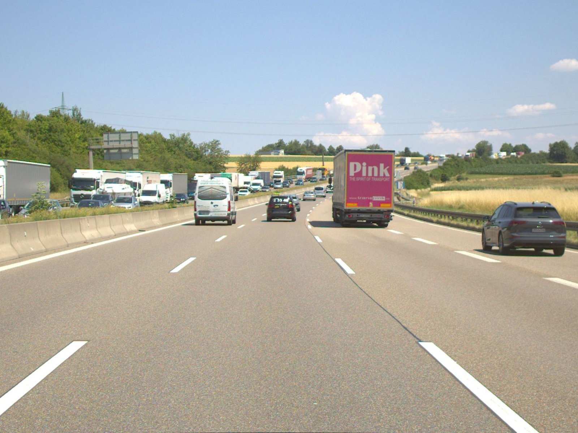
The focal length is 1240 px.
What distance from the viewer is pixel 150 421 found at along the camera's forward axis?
839 centimetres

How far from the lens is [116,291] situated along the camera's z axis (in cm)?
1936

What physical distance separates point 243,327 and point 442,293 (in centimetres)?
600

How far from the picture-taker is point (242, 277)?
22.9 m

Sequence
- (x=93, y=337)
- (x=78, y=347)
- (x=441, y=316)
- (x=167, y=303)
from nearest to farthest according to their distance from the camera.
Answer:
(x=78, y=347), (x=93, y=337), (x=441, y=316), (x=167, y=303)

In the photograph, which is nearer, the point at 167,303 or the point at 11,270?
the point at 167,303

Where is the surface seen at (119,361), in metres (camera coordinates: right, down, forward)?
(-1.56, 1.33, 11.37)

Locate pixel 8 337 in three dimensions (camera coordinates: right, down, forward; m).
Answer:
(-2.98, 1.28, 13.08)

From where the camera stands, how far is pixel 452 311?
16524mm

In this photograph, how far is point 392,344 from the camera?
12938mm

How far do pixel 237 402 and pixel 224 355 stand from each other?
266cm

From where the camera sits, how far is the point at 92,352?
11.9m

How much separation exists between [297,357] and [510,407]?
3.11 meters

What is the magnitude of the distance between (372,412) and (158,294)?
1021 cm

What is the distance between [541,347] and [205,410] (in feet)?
16.8

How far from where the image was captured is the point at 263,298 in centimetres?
1827

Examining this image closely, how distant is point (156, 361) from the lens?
11.3 m

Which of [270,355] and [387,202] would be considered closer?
[270,355]

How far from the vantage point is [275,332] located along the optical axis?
45.5 feet

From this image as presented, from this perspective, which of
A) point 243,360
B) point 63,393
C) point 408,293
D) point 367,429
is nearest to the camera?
point 367,429

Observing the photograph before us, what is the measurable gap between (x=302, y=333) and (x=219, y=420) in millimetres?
5461

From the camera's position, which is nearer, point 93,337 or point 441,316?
point 93,337

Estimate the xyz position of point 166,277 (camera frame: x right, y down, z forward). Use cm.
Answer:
(-224, 111, 2256)
